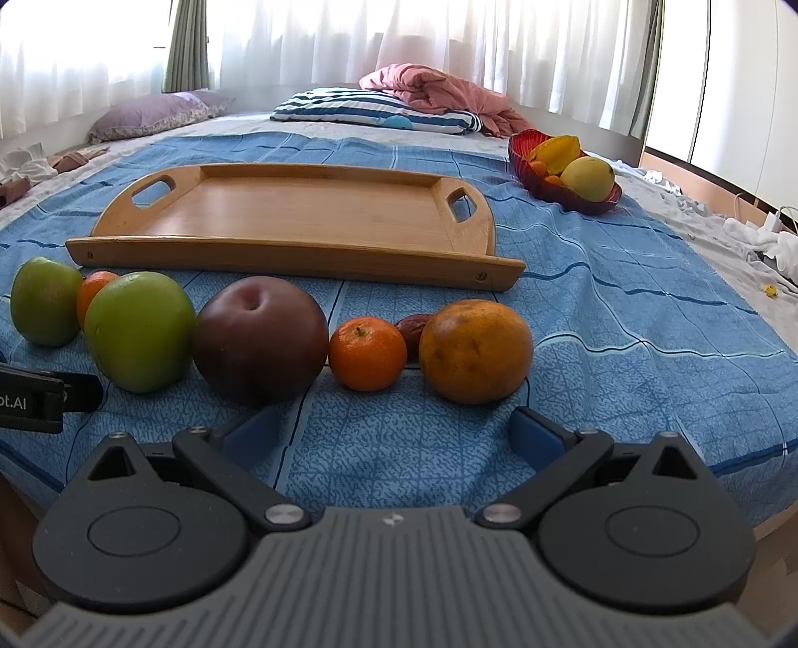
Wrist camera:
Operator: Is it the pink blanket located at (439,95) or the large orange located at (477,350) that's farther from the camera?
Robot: pink blanket
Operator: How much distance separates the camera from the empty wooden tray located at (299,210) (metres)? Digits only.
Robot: 0.346
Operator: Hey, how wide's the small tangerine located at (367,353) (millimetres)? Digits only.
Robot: 35
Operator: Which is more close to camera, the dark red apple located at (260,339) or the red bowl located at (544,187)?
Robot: dark red apple
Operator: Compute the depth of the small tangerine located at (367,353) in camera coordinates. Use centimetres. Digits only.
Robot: 16.0
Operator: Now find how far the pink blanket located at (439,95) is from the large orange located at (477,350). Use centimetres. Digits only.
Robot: 118.3
